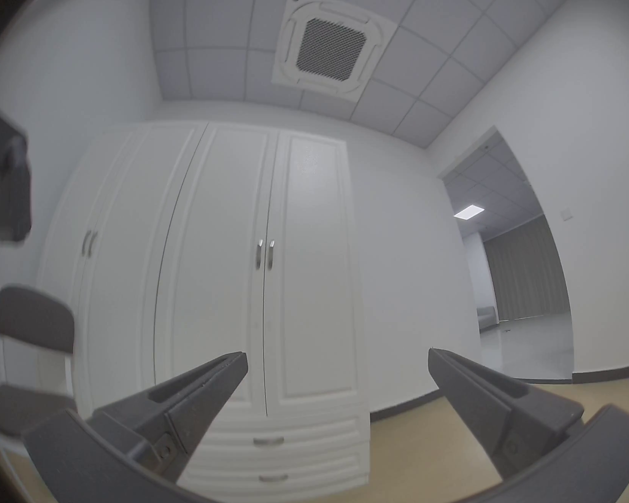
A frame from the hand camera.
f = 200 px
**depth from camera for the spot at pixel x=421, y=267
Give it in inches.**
61.9in

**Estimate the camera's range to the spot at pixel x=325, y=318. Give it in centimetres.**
72.4cm

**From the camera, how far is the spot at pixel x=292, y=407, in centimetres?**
58.7cm

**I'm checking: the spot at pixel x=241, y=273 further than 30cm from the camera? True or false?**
true

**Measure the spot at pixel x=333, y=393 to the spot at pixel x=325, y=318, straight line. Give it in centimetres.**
29.3cm

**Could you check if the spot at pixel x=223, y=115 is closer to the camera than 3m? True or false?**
true

